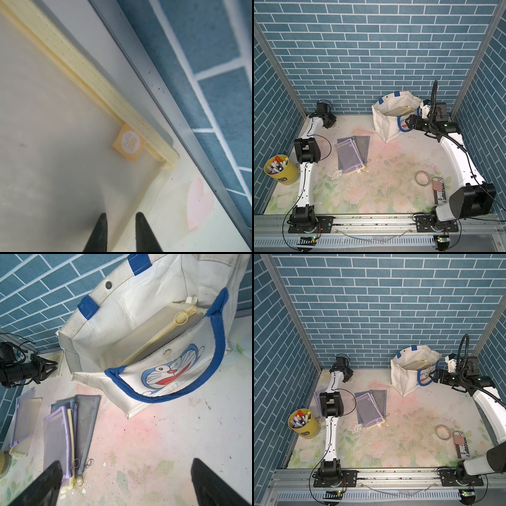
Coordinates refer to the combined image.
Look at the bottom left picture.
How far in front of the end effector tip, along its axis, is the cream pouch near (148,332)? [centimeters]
28.7 centimeters
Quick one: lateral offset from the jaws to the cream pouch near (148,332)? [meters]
right 0.059 meters
